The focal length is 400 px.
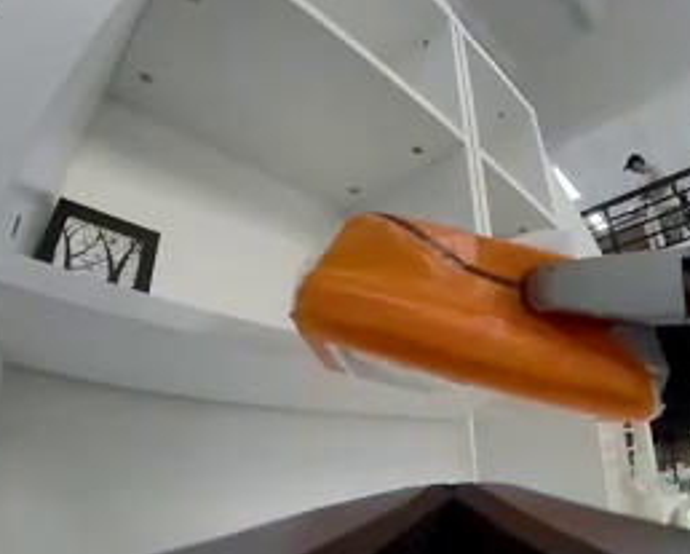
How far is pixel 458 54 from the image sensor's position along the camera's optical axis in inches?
22.52

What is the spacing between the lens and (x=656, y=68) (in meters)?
3.084

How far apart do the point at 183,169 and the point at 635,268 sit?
0.480 m

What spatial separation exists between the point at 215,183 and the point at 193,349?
1.050ft

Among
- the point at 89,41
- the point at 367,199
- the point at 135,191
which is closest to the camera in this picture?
the point at 89,41

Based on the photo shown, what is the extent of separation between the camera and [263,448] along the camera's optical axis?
17.24 inches

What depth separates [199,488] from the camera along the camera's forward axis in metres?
0.378

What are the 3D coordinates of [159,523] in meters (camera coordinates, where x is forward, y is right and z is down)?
(0.340, -0.184, 0.229)

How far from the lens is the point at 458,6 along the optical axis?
3.238 meters

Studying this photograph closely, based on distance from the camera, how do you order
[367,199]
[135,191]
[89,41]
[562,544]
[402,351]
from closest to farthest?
[562,544] → [402,351] → [89,41] → [135,191] → [367,199]

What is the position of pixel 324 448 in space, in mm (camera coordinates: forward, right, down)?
(490, -30, 216)

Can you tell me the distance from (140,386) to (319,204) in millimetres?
362

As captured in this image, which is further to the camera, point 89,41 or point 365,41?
point 365,41

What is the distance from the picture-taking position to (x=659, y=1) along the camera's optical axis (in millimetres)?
2598

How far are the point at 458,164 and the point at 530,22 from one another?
3.885 m

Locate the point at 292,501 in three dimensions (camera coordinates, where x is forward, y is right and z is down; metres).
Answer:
(0.435, -0.067, 0.259)

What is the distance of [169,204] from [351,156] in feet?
0.760

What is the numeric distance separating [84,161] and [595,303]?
0.477 m

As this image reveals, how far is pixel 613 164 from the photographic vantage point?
3917mm

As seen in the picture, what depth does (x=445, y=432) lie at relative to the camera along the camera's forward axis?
0.641 metres

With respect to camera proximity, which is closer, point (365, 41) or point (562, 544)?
point (562, 544)

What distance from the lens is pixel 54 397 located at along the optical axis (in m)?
0.324

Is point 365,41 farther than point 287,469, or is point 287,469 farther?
point 365,41
